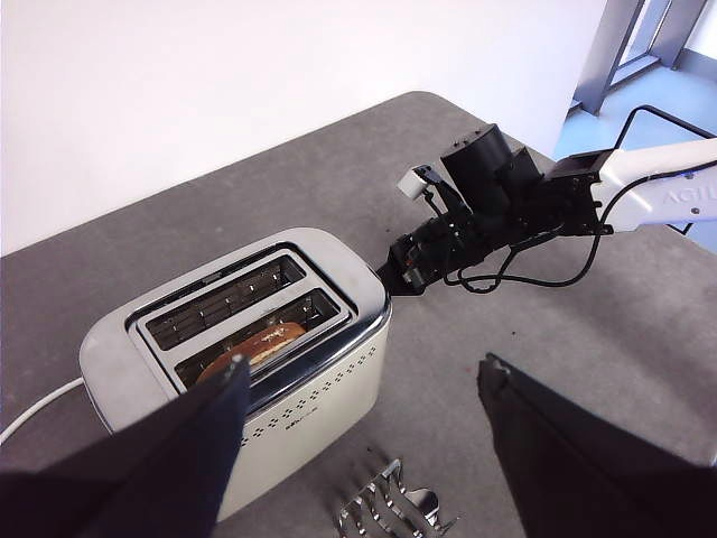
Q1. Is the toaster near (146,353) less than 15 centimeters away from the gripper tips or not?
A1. No

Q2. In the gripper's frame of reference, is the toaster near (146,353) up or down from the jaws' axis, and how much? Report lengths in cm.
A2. down 13.6

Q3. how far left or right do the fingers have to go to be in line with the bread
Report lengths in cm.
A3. left 9.0

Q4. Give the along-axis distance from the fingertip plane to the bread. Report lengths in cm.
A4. 26.3

